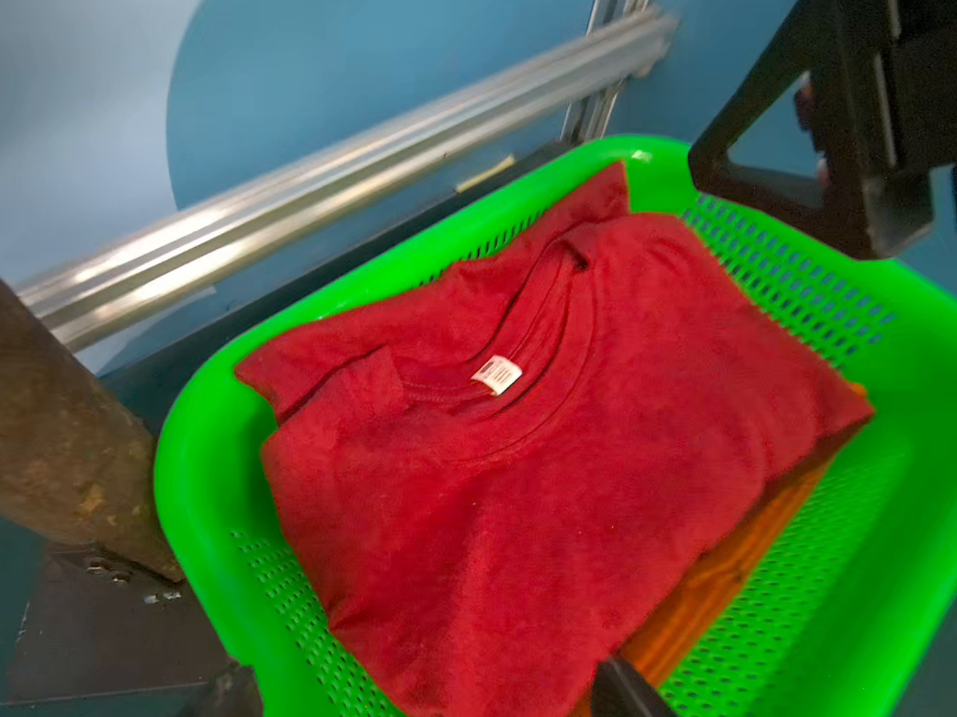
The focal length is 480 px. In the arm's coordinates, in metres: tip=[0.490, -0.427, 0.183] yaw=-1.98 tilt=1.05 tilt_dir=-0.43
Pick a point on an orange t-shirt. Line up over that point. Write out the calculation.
Orange t-shirt: pixel (709, 594)
Spot straight below the gripper: (419, 690)
Offset right in the picture ≈ 0.153 m
Offset up in the picture ≈ 0.040 m
Picture right, in the arm's axes = (cos(yaw), sin(yaw)) = (cos(-1.98), sin(-1.98)) = (-0.398, -0.917)
Picture up, in the arm's axes = (-sin(yaw), cos(yaw)) = (0.917, -0.398)
Move = offset right × picture right + offset up × picture up = 0.153 × (-0.398, -0.917) + 0.040 × (0.917, -0.398) = (-0.024, -0.156) m
Target = tip + move = (0.490, -0.427) + (-0.024, -0.156) = (0.466, -0.583) m
Distance to move = √((-0.024)² + (-0.156)²) = 0.158 m
Lined up already (within 0.02 m)? 0.158 ≥ 0.02, so no
